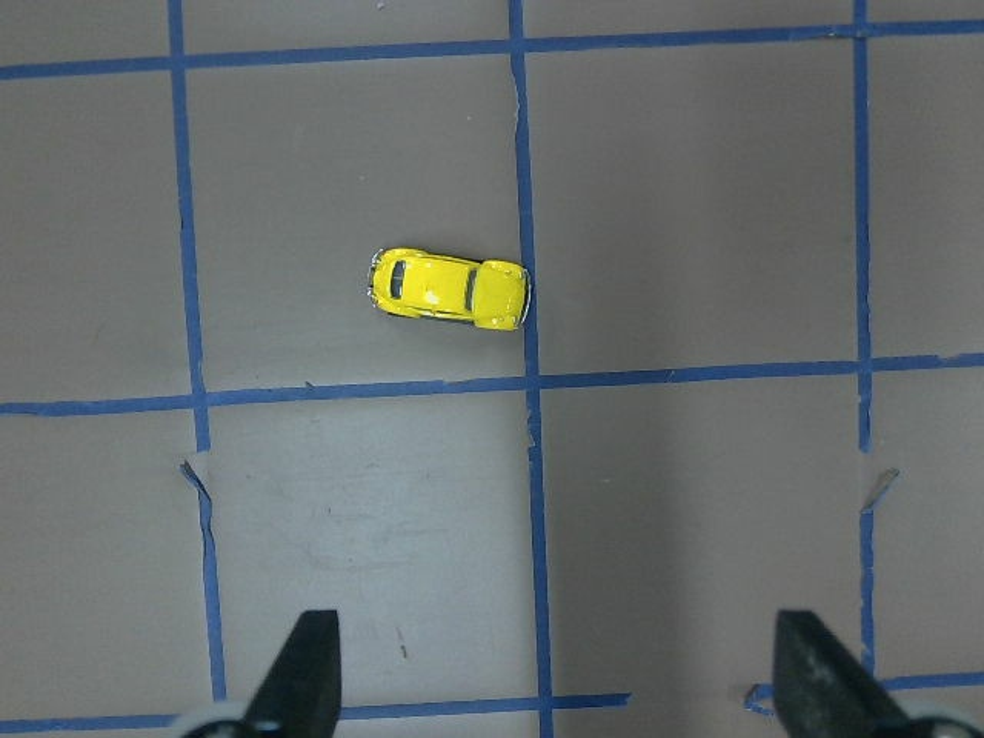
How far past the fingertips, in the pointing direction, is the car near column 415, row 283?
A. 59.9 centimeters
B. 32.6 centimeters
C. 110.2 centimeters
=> B
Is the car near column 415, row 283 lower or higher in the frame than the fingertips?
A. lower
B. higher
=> B
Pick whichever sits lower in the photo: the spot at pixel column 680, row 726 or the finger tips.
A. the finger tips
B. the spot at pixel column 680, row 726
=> B
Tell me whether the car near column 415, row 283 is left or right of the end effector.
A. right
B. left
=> B
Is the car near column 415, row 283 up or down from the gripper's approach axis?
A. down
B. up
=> B
